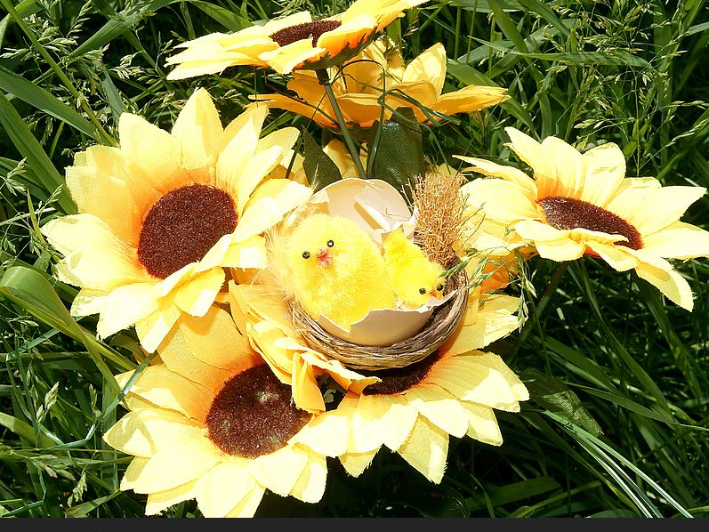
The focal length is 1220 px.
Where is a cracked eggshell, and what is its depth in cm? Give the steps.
Position in the image: (385, 325)
Edge pixels: (328, 332), (453, 294)
Span in the image = sqrt((453 - 328)^2 + (332 - 294)^2) = 131 px
True span ≈ 4.8 cm
Distance = focal length * true span / span in the image = 1220 * 4.8 / 131 = 44.7 cm
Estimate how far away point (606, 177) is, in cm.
51.7
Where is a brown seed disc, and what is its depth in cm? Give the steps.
Position in the image: (253, 415)
Edge pixels: (208, 434), (290, 399)
Span in the image = sqrt((290 - 208)^2 + (434 - 399)^2) = 89 px
True span ≈ 3.4 cm
Distance = focal length * true span / span in the image = 1220 * 3.4 / 89 = 46.6 cm
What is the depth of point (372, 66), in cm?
54.1
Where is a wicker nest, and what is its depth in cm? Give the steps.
Position in the image: (394, 350)
Edge pixels: (312, 347), (462, 317)
Span in the image = sqrt((462 - 312)^2 + (347 - 317)^2) = 153 px
True span ≈ 5.7 cm
Distance = focal length * true span / span in the image = 1220 * 5.7 / 153 = 45.5 cm
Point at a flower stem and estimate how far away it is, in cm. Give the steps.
Position in the image: (341, 121)
Edge pixels: (320, 69), (365, 178)
Span in the image = sqrt((365 - 320)^2 + (178 - 69)^2) = 118 px
True span ≈ 4.8 cm
Distance = focal length * true span / span in the image = 1220 * 4.8 / 118 = 49.6 cm
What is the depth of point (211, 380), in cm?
48.6
